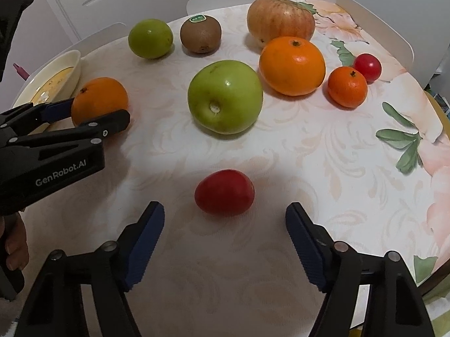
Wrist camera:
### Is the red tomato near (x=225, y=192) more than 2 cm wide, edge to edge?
yes

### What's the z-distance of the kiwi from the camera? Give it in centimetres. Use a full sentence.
From the viewpoint of this photo, the kiwi is 18.7 cm away.

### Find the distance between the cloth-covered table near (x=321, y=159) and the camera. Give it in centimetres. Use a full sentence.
From where the picture was taken, the cloth-covered table is about 13.3 cm away.

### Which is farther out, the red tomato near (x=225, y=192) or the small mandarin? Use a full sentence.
In terms of distance to the camera, between the red tomato near (x=225, y=192) and the small mandarin the larger belongs to the small mandarin.

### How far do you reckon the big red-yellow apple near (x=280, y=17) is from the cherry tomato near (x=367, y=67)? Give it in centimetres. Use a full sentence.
Measured point to point, the big red-yellow apple and the cherry tomato near (x=367, y=67) are 9.8 cm apart.

